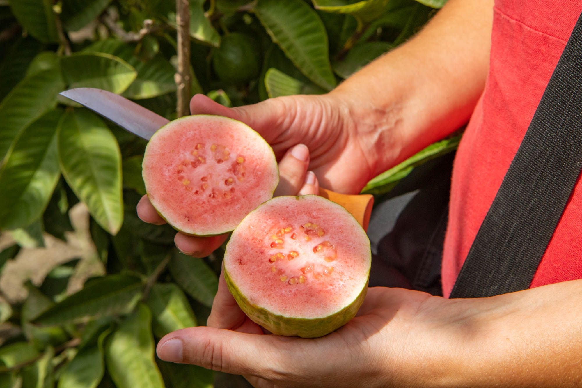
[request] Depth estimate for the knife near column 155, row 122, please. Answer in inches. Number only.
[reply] 14.4
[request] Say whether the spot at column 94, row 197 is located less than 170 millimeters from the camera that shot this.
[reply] no
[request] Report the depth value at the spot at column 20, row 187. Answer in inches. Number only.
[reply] 15.8
